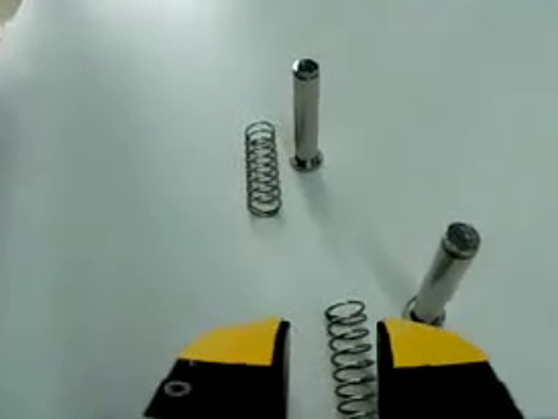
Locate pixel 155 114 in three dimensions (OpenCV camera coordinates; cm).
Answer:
(-7.5, -5.4, 24.7)

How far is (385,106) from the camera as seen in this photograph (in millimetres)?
243

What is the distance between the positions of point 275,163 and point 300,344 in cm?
9.6

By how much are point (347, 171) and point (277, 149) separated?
39 mm

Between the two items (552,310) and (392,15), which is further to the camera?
(392,15)

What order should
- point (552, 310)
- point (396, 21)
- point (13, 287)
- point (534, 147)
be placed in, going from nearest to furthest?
1. point (552, 310)
2. point (13, 287)
3. point (534, 147)
4. point (396, 21)

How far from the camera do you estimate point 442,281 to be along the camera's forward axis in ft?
0.43

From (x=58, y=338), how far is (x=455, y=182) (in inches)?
7.95

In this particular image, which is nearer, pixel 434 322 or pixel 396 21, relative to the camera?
pixel 434 322

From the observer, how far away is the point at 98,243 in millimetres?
193

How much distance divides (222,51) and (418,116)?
145 millimetres

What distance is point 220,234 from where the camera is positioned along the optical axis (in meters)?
0.19

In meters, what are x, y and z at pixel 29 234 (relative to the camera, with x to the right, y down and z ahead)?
(-0.128, 0.019, 0.195)

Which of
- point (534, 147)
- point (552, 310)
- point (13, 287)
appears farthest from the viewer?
point (534, 147)

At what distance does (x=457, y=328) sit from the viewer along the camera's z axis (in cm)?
15.9

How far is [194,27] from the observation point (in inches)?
12.29

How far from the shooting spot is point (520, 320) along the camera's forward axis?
15.6cm

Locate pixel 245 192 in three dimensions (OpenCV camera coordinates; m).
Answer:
(-0.016, -0.008, 0.209)

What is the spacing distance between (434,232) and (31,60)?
327 mm

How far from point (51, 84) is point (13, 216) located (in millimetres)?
122

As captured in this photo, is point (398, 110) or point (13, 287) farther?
point (398, 110)

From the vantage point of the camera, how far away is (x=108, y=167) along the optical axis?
8.74 inches

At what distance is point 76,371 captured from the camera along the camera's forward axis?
0.15 m
